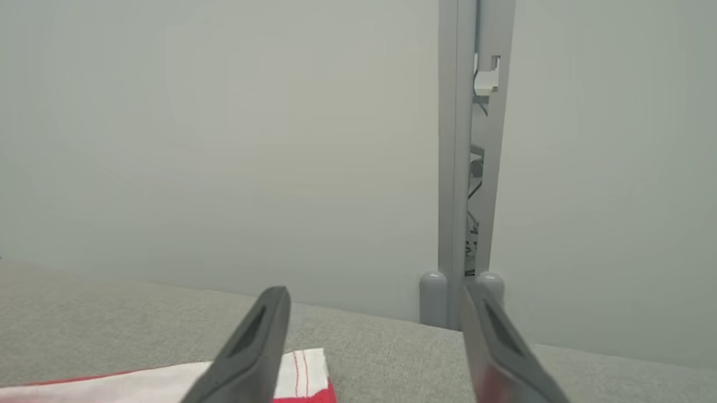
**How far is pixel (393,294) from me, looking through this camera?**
It's roughly 0.61 m from the lens.

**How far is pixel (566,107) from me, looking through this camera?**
It's 0.44 m away.

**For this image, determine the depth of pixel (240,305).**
0.34 m from the camera.

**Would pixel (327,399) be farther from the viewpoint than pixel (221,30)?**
nope

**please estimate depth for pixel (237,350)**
Close to 0.08 m.

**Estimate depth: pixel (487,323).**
That's 0.09 m.

